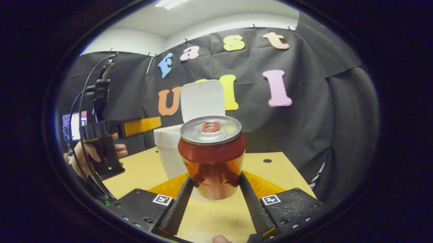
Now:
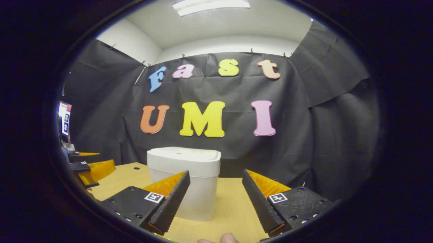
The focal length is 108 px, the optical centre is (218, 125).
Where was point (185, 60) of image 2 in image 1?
[189, 43]
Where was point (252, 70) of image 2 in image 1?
[258, 42]
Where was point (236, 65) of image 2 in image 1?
[241, 40]
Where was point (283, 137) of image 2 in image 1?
[301, 108]
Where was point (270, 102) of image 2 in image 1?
[282, 72]
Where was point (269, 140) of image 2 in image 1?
[286, 110]
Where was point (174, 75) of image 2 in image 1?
[181, 58]
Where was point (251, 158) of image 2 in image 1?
[267, 131]
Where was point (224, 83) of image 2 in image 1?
[231, 57]
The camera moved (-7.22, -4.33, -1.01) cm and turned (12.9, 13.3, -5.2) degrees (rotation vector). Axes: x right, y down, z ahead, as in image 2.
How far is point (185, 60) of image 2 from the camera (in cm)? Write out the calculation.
Same point in image 1: (189, 43)
Lens distortion: too large to triangulate
Estimated depth ≈ 100.6 cm
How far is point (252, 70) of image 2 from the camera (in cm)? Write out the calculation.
Same point in image 1: (258, 42)
Lens distortion: too large to triangulate
Estimated depth ≈ 84.3 cm
